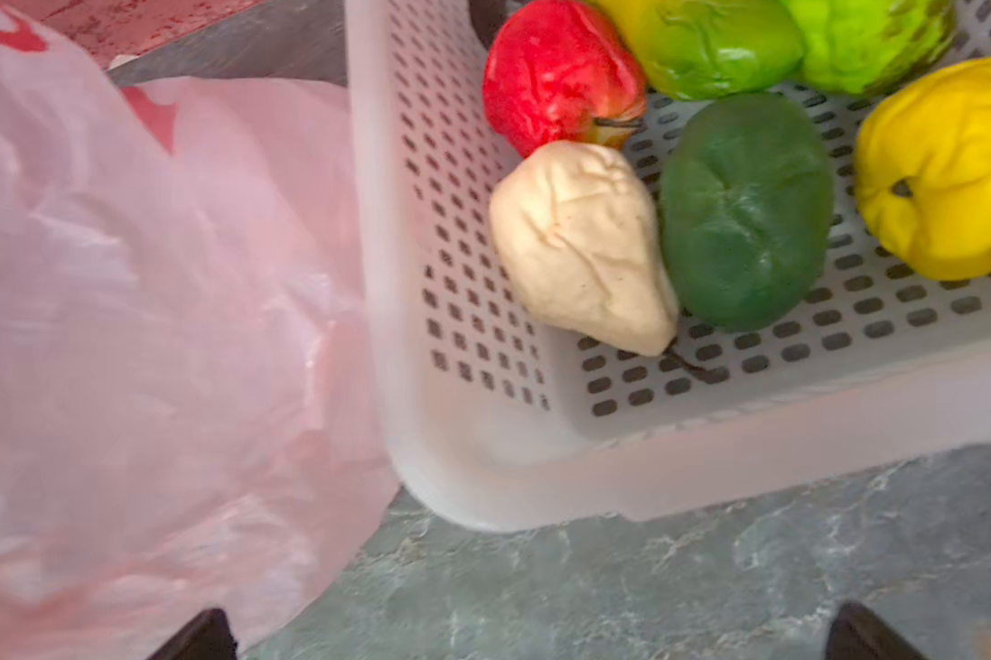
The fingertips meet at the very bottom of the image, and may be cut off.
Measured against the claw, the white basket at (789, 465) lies right.
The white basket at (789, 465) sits fourteen centimetres from the camera.
